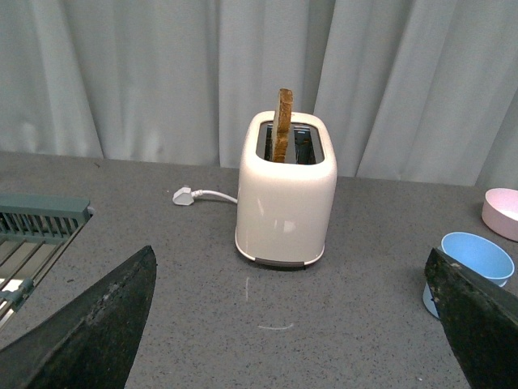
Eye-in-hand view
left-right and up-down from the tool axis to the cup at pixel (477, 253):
Right by 11.1 inches / down by 8.2 inches
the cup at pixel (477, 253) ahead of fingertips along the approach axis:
10.0 inches
